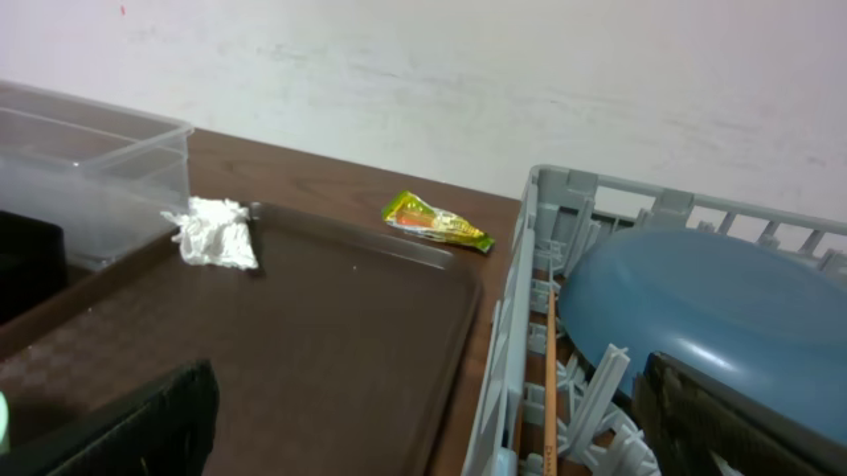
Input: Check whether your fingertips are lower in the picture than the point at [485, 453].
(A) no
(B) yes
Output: A
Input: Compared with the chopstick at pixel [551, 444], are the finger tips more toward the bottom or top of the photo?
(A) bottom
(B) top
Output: B
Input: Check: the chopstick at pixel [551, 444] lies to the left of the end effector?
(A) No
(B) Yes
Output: A
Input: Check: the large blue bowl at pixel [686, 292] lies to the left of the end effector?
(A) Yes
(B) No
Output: B
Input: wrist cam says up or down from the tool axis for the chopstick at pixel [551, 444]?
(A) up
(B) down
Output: B
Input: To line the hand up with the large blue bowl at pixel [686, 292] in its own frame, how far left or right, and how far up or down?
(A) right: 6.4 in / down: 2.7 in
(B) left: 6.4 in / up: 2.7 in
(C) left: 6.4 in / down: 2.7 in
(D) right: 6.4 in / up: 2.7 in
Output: A
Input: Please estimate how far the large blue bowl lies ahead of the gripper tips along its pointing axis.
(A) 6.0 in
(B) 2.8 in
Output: A
